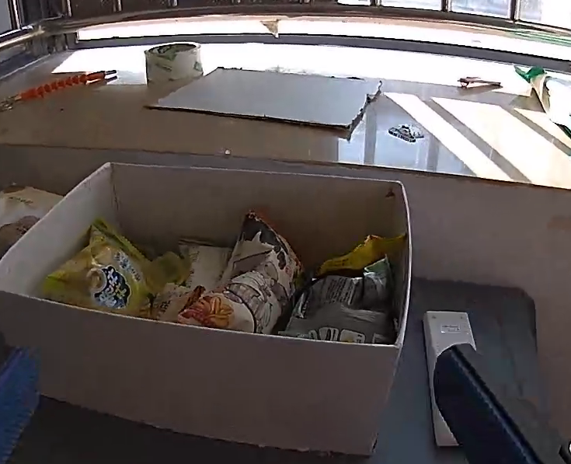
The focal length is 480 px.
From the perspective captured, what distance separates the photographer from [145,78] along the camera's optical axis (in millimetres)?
732

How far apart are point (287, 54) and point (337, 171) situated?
1.543 feet

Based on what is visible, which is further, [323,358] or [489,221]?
[489,221]

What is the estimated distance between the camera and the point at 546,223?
437mm

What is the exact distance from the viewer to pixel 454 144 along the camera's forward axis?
49.7 centimetres

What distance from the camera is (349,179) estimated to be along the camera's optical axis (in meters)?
0.425

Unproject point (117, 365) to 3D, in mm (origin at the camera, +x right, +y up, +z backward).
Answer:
(-111, -91, -300)

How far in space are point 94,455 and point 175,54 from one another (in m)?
0.594

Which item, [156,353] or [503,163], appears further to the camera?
[503,163]

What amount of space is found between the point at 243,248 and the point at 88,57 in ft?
2.455

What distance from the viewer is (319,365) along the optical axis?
0.271 m

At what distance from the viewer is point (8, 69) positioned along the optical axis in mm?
876

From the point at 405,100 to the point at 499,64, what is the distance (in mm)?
371

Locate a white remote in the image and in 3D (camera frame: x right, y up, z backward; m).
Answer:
(448, 331), at (0.147, -0.089, -0.406)

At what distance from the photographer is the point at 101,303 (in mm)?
367

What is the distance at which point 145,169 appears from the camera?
44.6 cm

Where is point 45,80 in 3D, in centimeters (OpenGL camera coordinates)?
(-44.7, 28.5, -78.6)

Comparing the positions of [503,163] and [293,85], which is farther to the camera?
[293,85]
